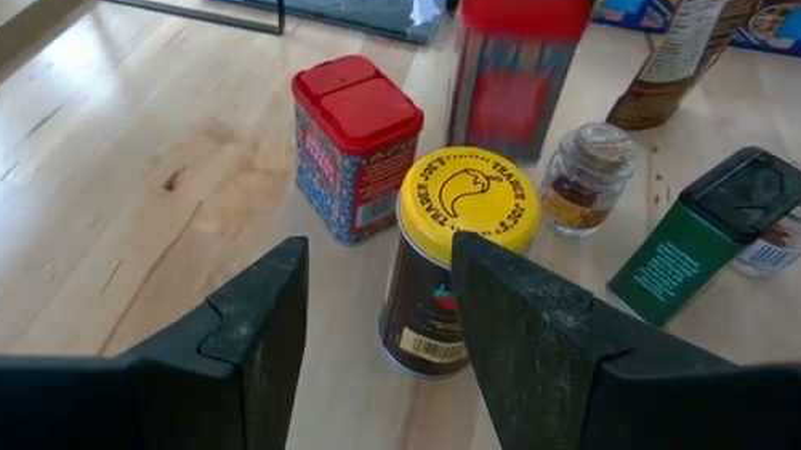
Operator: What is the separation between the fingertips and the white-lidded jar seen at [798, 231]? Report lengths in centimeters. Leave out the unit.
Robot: 27.3
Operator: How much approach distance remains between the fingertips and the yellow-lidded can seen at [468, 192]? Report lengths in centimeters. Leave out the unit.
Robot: 7.2
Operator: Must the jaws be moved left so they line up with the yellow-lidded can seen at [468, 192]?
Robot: no
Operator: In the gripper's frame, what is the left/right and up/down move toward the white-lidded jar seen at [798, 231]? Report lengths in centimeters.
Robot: right 22.7, then down 6.4
